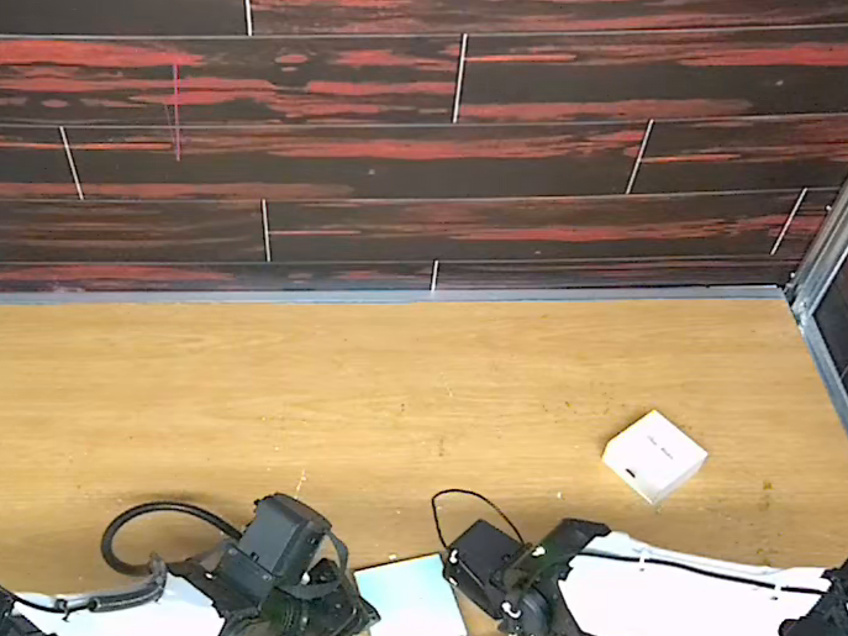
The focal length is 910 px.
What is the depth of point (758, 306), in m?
1.227
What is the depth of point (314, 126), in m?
1.029
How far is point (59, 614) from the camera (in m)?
0.531
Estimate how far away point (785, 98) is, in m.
1.018
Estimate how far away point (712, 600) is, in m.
0.546
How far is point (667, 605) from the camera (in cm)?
57.0
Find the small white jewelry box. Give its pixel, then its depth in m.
(658, 457), 1.026 m
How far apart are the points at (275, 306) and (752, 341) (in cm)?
62.5
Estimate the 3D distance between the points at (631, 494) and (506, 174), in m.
0.404
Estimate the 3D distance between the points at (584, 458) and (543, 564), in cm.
43.1
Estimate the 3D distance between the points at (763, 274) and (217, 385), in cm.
76.3
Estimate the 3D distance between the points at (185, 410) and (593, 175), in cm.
56.9
